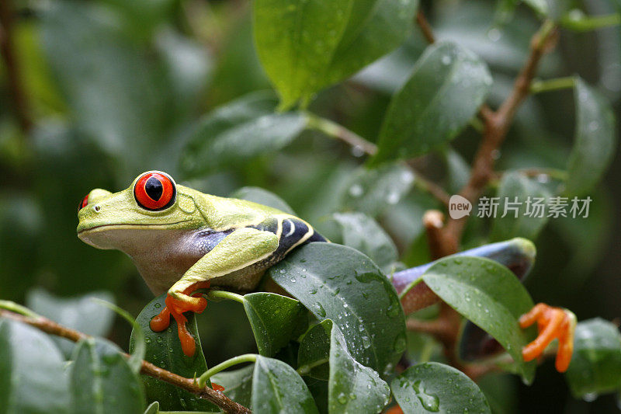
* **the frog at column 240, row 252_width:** 22 mm
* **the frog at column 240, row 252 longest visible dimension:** 66 mm
